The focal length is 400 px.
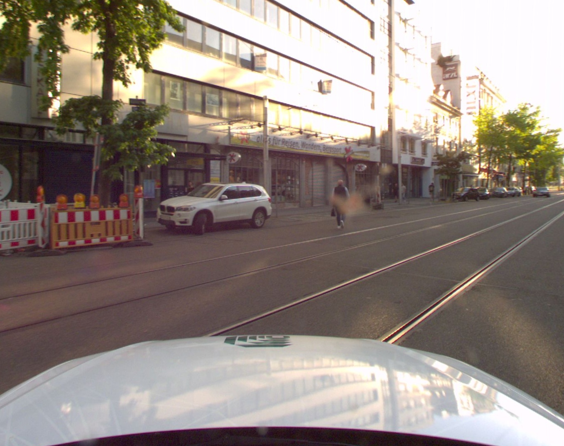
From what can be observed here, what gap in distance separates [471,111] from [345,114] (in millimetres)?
35266

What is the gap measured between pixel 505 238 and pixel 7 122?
16515 millimetres

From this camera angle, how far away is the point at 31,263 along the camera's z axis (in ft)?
28.7

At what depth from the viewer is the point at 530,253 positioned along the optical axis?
33.3ft

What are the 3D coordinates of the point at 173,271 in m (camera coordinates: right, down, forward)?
(-2.12, 0.90, 7.66)

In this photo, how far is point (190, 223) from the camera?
13.1 metres

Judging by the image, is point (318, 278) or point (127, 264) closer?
point (318, 278)

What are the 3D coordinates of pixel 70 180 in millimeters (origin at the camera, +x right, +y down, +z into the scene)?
(-8297, -1646, 15024)

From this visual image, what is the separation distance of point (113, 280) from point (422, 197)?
1815 inches

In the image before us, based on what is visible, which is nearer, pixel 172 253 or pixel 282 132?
pixel 172 253

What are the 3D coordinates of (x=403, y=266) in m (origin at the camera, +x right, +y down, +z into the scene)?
(2.42, 0.83, 8.44)

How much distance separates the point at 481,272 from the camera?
7.89 m

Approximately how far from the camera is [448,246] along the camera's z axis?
10.9 m

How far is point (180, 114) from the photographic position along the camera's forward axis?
60.6 ft

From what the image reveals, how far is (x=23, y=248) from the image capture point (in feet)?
31.0

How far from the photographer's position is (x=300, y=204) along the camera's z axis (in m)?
27.7

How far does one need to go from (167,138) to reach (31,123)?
229 inches

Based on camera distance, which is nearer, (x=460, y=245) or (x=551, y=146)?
(x=460, y=245)

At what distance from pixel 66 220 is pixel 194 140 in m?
10.5

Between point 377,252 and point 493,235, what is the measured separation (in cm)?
592

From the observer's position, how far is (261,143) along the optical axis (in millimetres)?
23113

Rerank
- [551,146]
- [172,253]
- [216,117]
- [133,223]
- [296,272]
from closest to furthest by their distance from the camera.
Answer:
[296,272] < [172,253] < [133,223] < [216,117] < [551,146]

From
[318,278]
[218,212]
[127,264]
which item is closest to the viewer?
[318,278]
